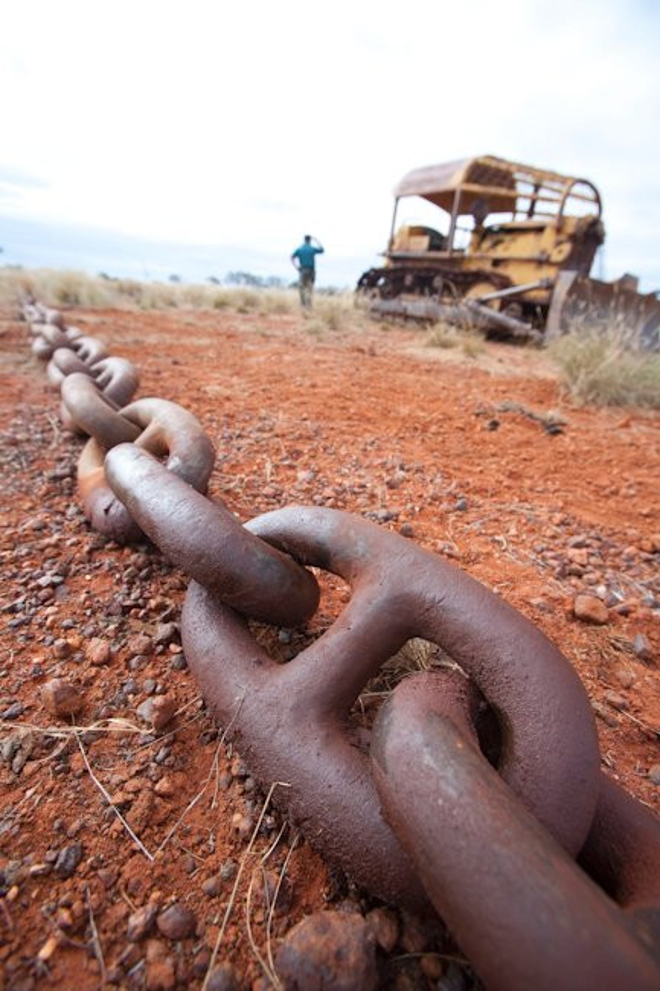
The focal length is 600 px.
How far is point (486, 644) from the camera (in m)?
0.343
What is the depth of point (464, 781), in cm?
28.3
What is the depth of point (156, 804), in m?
0.403
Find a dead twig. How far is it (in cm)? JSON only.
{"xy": [113, 805], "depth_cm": 39.8}
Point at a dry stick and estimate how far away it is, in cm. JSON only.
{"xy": [206, 782], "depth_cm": 42.0}
